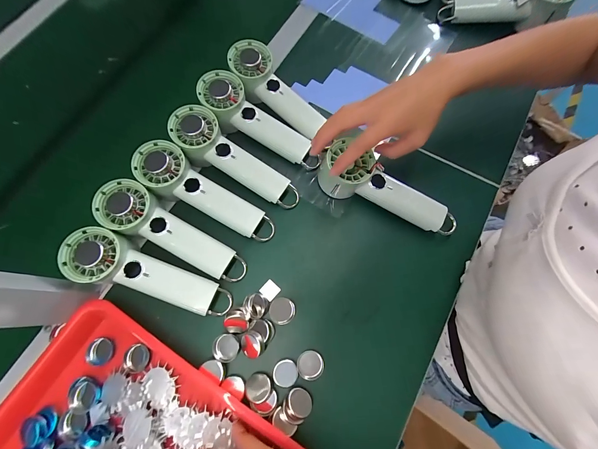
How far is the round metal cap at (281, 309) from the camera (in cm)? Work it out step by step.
Edge pixels: (267, 312), (295, 312)
Physical span: about 3.5 cm
Span in the image = 295 - 267 = 28 px
Focal length: about 270 px
Depth = focal length * physical span / span in the image = 270 * 3.5 / 28 = 33.8 cm
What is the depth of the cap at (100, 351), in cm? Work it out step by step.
Edge pixels: (86, 351), (114, 351)
Physical span: about 3.5 cm
Span in the image = 114 - 86 = 28 px
Depth = focal length * physical span / span in the image = 270 * 3.5 / 28 = 33.8 cm
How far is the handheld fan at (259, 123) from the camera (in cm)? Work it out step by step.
Edge pixels: (203, 75), (311, 170)
Physical span: about 21.4 cm
Span in the image = sqrt((311 - 203)^2 + (170 - 75)^2) = 144 px
Depth = focal length * physical span / span in the image = 270 * 21.4 / 144 = 40.1 cm
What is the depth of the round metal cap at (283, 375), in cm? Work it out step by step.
Edge pixels: (285, 359), (285, 388)
Physical span: about 3.5 cm
Span in the image = 388 - 359 = 29 px
Depth = focal length * physical span / span in the image = 270 * 3.5 / 29 = 32.6 cm
